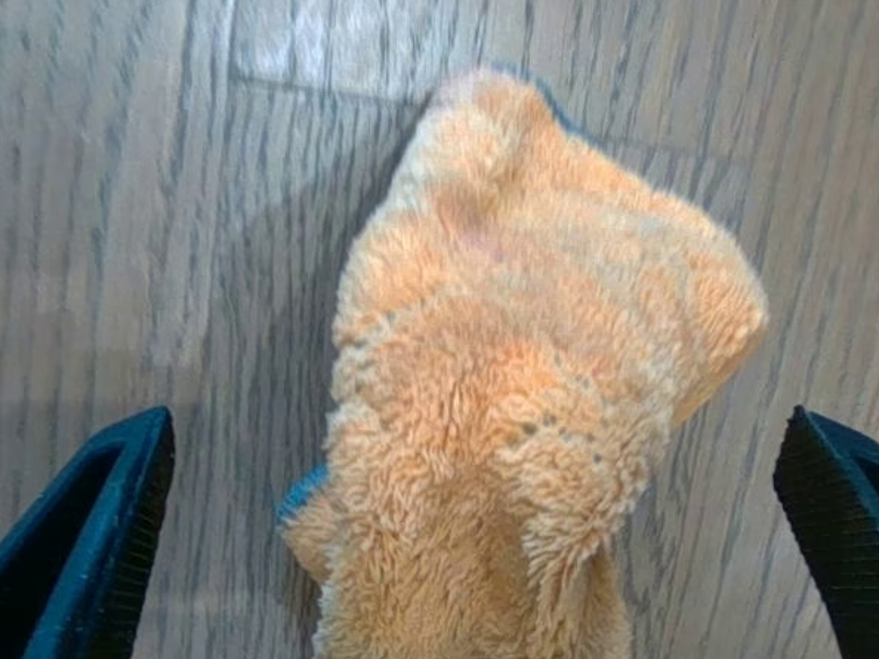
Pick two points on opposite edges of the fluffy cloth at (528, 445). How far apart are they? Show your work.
Real size ≈ 6.1 cm
Edge pixels: (333, 367), (642, 491)
Apparent size = √((642 − 333)² + (491 − 367)²) = 333 px
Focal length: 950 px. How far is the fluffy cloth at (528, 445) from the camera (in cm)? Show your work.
Distance from the camera = focal length × real size / apparent size = 950 × 6.1 / 333 = 17.4 cm
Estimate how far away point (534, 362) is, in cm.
17.1
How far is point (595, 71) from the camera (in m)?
0.24
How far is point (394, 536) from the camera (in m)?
0.17
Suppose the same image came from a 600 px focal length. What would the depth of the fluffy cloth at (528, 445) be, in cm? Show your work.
Distance from the camera = focal length × real size / apparent size = 600 × 6.1 / 333 = 11.0 cm
